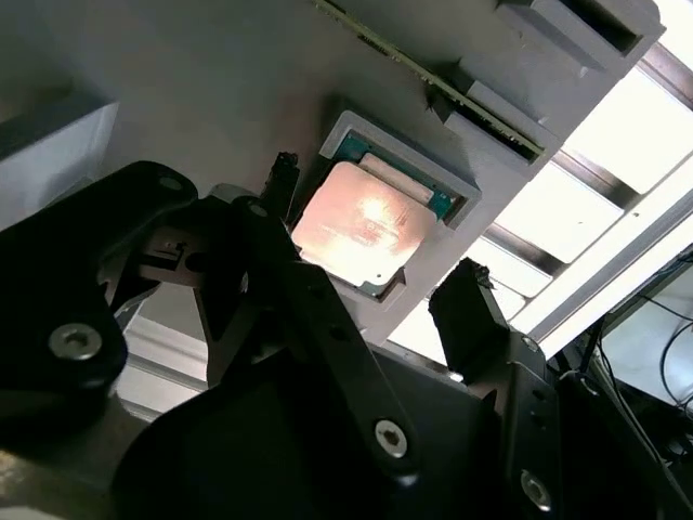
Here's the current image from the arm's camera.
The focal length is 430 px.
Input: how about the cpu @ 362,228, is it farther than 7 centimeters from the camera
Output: Yes
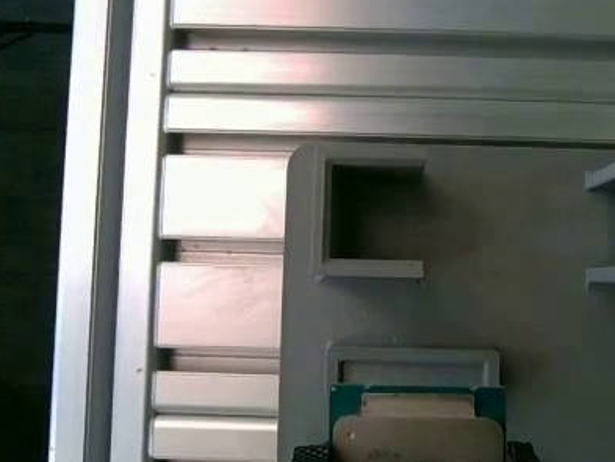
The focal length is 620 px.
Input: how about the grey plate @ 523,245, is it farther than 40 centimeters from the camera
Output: No
